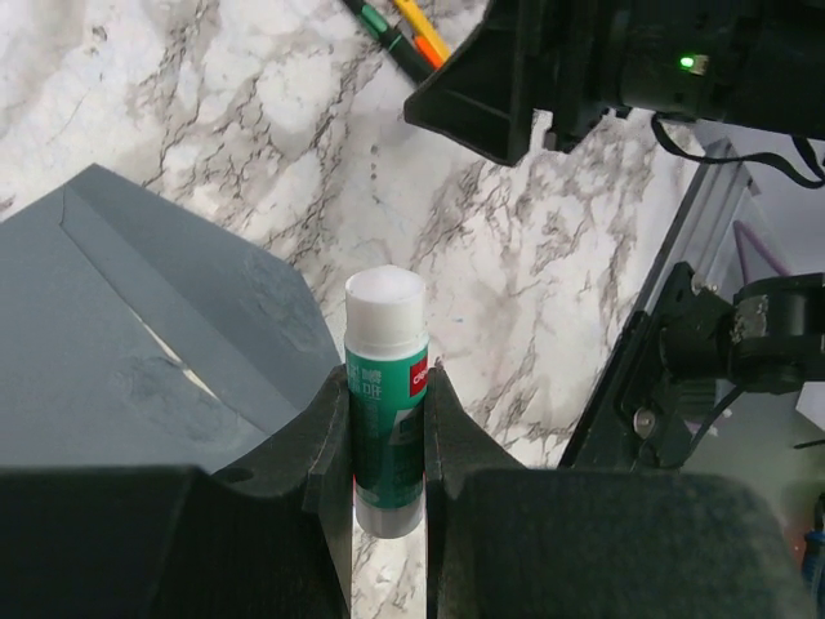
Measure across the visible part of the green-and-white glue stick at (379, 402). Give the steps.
Physical size ≈ 1.6 cm
Edges: (349, 402), (420, 402)
Size in the image = 420 - 349 = 71 px
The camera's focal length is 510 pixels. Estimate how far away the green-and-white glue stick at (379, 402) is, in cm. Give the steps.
Depth = focal length * physical size / size in the image = 510 * 1.6 / 71 = 11.5 cm
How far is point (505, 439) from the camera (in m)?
0.384
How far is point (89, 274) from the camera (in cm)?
24.9
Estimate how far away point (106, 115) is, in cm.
26.4
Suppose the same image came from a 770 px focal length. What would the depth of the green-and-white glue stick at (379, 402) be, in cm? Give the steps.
Depth = focal length * physical size / size in the image = 770 * 1.6 / 71 = 17.4 cm
